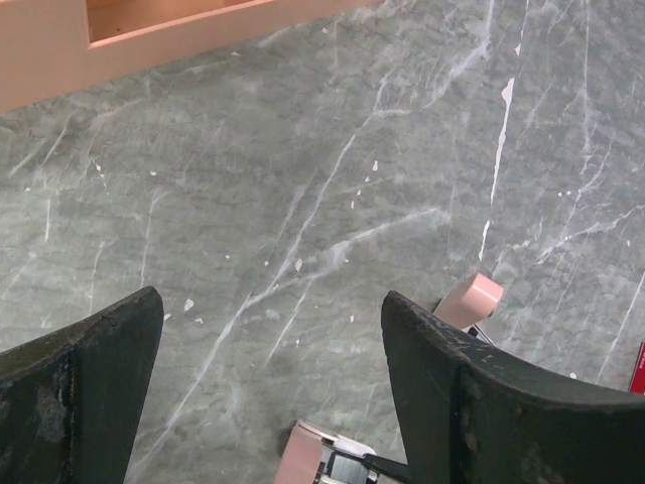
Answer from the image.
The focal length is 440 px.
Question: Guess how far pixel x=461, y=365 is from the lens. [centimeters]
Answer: 8.5 centimeters

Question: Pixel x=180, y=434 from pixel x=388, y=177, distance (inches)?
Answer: 7.7 inches

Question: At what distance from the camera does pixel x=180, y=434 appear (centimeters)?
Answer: 22.3 centimeters

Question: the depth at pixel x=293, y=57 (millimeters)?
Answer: 261 millimeters

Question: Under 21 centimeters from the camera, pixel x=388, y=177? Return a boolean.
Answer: False

